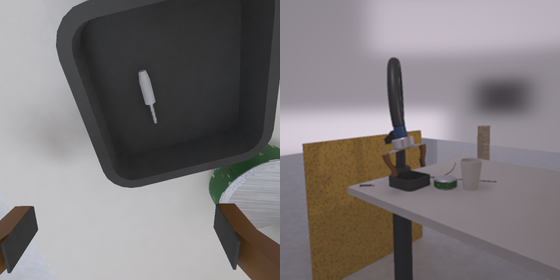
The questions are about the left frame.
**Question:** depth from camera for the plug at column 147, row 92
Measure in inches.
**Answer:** 6.2 in

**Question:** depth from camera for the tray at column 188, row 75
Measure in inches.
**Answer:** 6.4 in

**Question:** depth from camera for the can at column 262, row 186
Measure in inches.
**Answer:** 7.3 in

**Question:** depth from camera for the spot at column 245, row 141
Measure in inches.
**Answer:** 6.7 in

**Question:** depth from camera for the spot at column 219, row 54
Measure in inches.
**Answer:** 6.2 in

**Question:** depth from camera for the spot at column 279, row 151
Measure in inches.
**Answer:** 7.6 in

